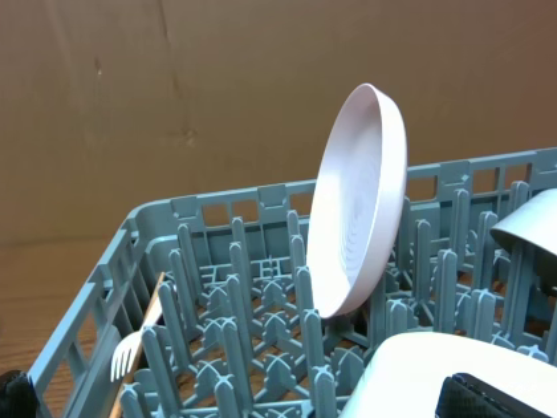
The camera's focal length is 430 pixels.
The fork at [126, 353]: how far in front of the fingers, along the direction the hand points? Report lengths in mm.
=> Along the gripper's pointing direction, the fork at [126, 353] lies ahead of the fingertips by 182 millimeters.
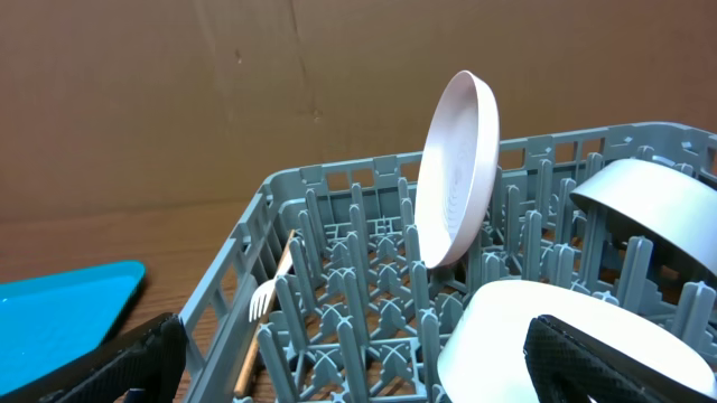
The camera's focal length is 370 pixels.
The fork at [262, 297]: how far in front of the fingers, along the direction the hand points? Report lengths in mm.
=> Along the gripper's pointing direction, the fork at [262, 297] lies ahead of the fingertips by 183 millimeters.
